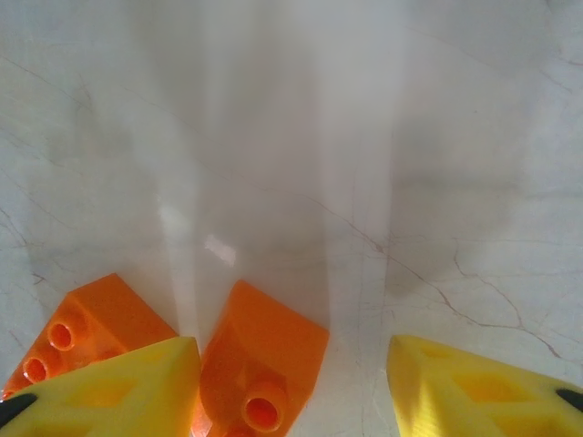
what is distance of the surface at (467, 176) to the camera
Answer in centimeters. 9
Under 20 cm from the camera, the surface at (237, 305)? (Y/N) Y
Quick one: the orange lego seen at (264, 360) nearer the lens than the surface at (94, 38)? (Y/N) Y
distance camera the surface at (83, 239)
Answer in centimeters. 12
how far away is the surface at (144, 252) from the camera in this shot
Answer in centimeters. 12
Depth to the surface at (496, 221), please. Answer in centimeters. 9
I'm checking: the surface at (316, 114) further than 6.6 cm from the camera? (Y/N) Y
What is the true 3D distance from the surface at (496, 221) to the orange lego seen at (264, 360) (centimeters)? 7
